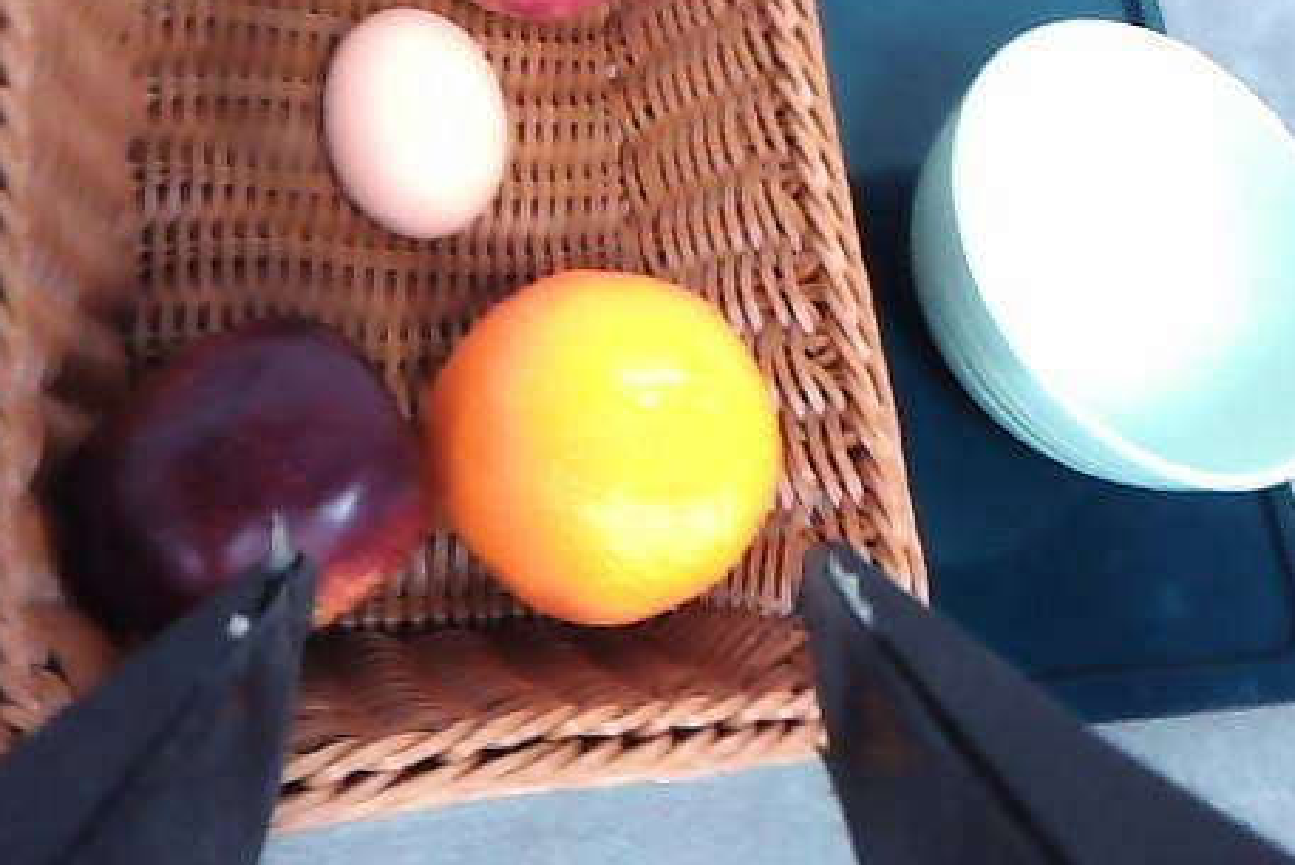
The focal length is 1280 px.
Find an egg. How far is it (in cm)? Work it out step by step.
Pixel: (415, 114)
Opposite edges: (416, 9), (416, 236)
Size in the image = 236 − 9 = 227 px
Real size ≈ 5.5 cm
Depth = focal length × real size ÷ size in the image = 1280 × 5.5 ÷ 227 = 31.0 cm
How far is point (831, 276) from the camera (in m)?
0.305
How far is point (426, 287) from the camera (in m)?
0.324
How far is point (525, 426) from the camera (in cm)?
25.8
